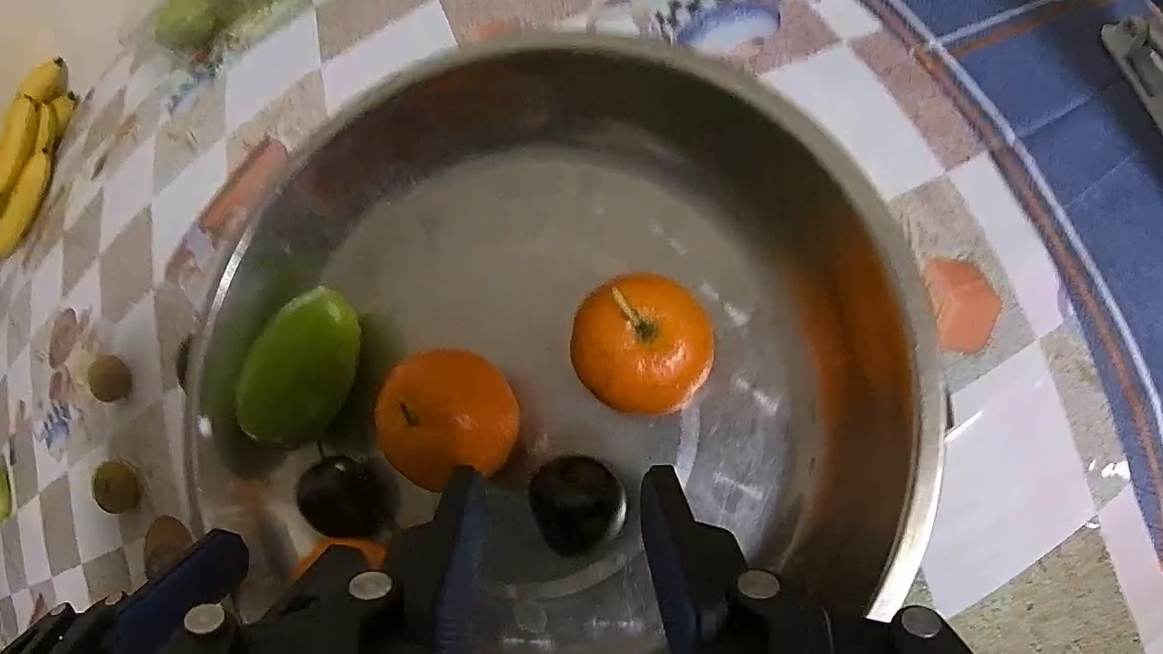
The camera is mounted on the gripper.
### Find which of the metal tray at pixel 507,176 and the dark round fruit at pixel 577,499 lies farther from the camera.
the metal tray

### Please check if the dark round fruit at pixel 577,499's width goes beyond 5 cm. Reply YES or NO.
NO

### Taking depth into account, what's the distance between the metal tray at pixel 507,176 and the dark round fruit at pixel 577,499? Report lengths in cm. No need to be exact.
11 cm

